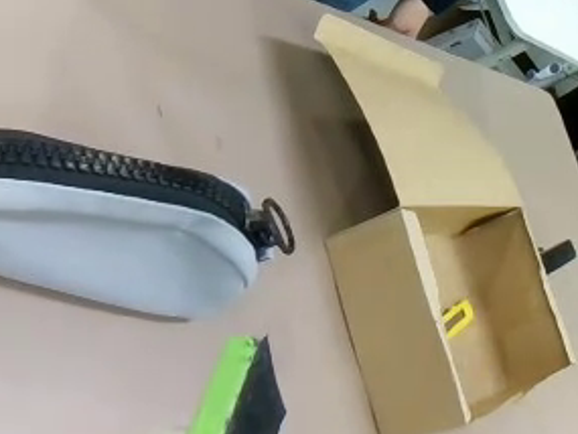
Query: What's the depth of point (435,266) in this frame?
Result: 29.5 in
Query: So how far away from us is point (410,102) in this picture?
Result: 27.5 in
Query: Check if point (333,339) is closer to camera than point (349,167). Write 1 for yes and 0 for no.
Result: 1
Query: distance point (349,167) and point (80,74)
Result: 11.5 in
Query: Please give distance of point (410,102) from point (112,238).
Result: 15.0 in
